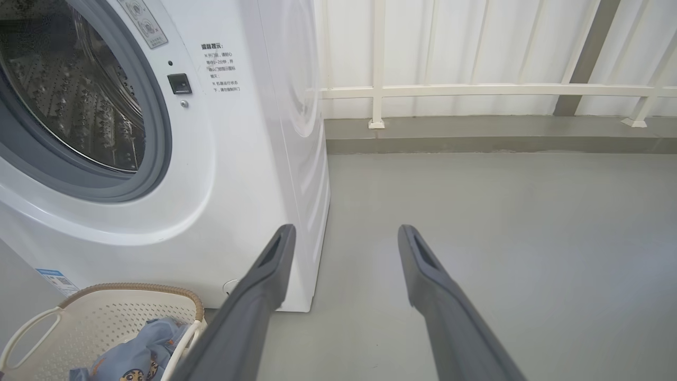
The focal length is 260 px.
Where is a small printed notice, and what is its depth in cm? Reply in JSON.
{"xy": [222, 72], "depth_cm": 25.6}
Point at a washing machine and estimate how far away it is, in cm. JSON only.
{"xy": [163, 147], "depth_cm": 33.1}
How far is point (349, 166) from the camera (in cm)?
103.4
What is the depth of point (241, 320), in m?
0.062
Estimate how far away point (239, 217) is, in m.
0.370
